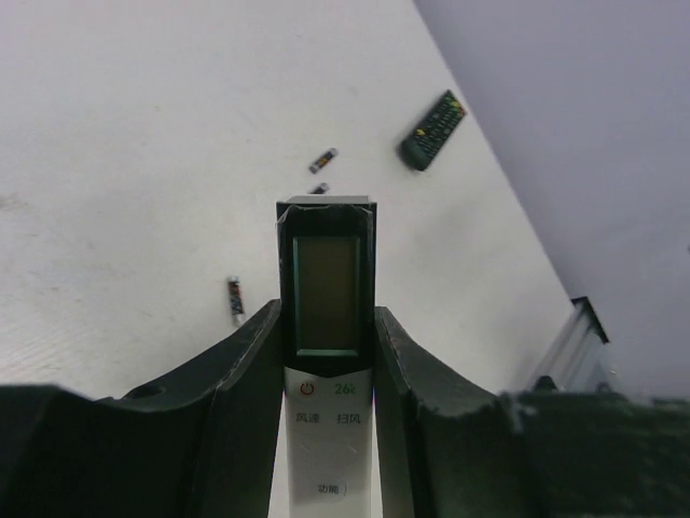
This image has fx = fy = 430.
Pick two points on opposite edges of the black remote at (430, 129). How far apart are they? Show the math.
Real size ≈ 4.6 cm
Edges: (420, 120), (445, 142)
Size in pixels = √((445 - 420)² + (142 - 120)²) = 33 px
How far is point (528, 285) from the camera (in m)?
0.642
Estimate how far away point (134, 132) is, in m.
0.350
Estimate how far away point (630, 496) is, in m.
0.029
